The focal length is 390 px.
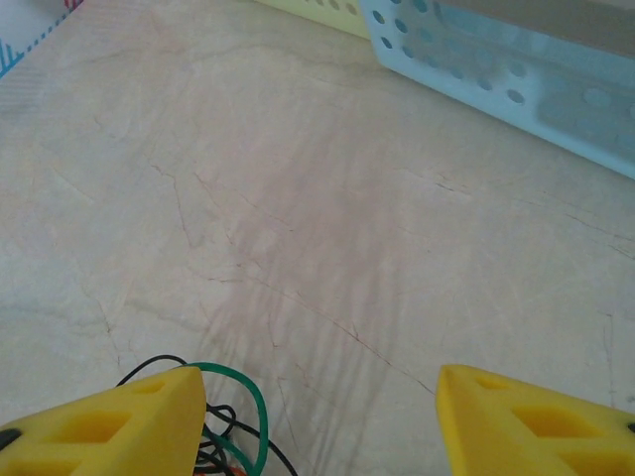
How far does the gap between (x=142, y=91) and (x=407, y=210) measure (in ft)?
0.839

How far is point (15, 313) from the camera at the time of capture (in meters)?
0.262

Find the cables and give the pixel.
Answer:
(230, 428)

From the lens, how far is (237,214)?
0.223 m

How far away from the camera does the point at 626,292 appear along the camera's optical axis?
5.37 inches

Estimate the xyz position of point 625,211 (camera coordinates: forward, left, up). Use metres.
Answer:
(0.147, -0.119, 0.011)

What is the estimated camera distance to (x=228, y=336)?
7.53 inches

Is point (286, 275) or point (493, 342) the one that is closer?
point (493, 342)

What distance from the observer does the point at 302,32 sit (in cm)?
27.1

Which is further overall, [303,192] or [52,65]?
[52,65]

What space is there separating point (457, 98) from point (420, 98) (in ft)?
0.076

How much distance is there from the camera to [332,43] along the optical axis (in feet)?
0.832

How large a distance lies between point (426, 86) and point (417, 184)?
6.1 cm

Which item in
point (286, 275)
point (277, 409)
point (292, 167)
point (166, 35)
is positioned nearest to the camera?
point (277, 409)

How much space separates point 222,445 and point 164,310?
0.083 m

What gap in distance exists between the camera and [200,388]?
93mm

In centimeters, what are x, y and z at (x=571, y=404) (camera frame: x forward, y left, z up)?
(7.0, -4.6, -3.0)

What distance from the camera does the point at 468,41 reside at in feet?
0.486
